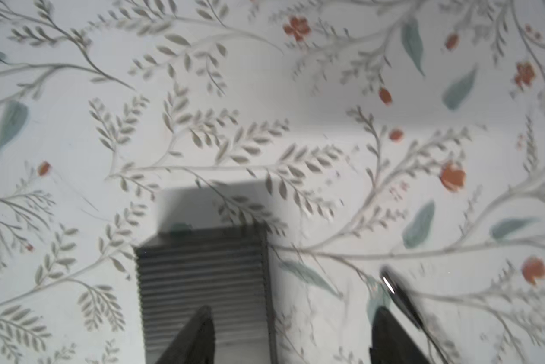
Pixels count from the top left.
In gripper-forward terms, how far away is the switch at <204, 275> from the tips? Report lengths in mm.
roughly 47 millimeters
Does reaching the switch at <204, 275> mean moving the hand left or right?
left
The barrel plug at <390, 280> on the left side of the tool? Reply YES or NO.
NO
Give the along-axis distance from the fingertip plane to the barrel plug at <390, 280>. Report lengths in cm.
roughly 6.5 centimeters
